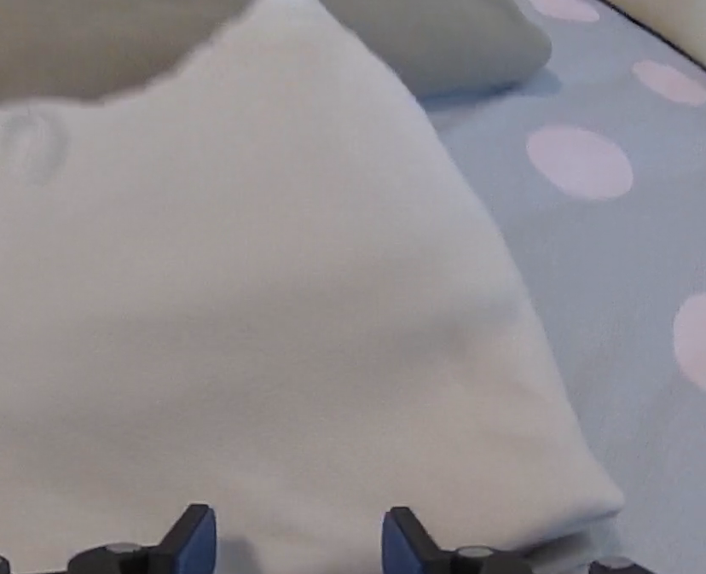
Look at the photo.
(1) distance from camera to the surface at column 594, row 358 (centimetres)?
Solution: 27.7 centimeters
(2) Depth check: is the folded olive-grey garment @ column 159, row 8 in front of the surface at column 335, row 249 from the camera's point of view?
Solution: no
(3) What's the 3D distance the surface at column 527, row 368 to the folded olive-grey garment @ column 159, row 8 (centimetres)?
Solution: 34.0 centimeters
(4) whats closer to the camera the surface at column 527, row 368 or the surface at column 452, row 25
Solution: the surface at column 527, row 368
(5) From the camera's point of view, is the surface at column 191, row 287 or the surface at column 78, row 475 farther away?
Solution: the surface at column 191, row 287
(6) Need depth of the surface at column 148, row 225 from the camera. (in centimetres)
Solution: 21.1 centimeters
